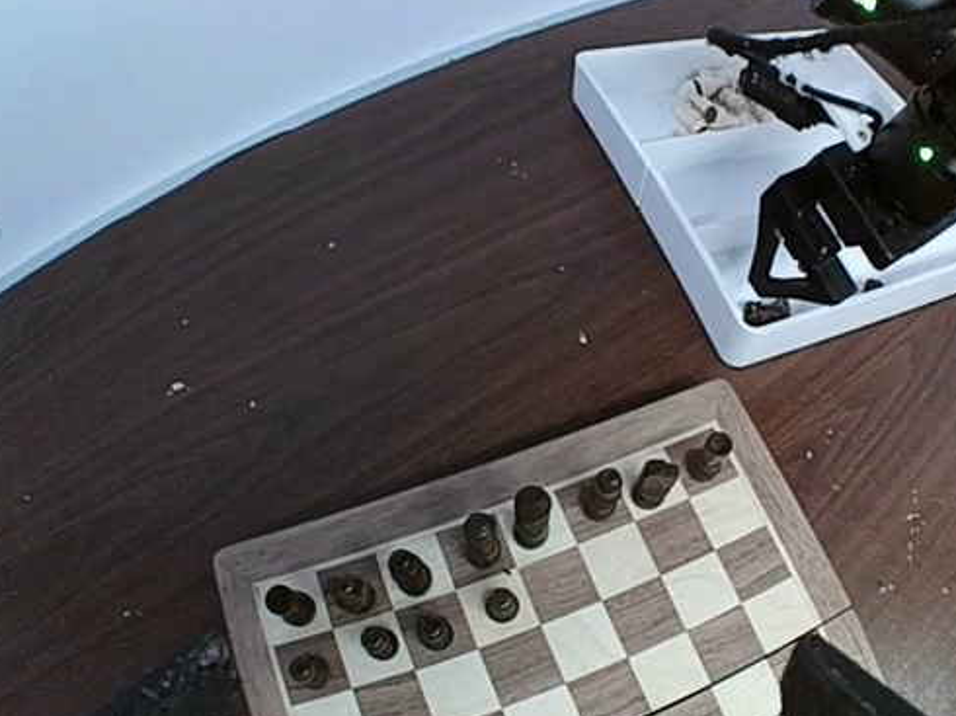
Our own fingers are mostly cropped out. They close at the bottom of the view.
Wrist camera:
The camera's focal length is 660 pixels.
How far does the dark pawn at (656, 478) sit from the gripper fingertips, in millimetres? about 202 millimetres
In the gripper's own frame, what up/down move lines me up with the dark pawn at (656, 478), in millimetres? 86 millimetres down
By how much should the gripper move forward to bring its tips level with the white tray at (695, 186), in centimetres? about 39.7 centimetres
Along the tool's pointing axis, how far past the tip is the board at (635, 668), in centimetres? about 12.2 centimetres
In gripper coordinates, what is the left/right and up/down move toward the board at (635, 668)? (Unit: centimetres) 5.7 centimetres to the right, 16.0 centimetres down
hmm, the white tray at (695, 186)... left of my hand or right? right
